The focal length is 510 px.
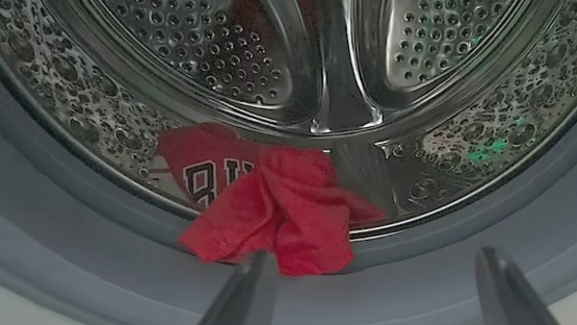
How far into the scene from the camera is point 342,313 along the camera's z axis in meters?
0.241

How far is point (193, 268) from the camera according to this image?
25.4 centimetres

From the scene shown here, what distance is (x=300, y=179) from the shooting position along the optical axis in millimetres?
269

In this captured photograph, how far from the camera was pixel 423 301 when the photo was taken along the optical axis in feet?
0.768

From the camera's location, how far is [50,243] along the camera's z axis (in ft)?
0.731

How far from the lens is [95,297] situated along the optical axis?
0.233 m

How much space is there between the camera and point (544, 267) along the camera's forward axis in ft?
0.674

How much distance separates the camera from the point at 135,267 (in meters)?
0.241
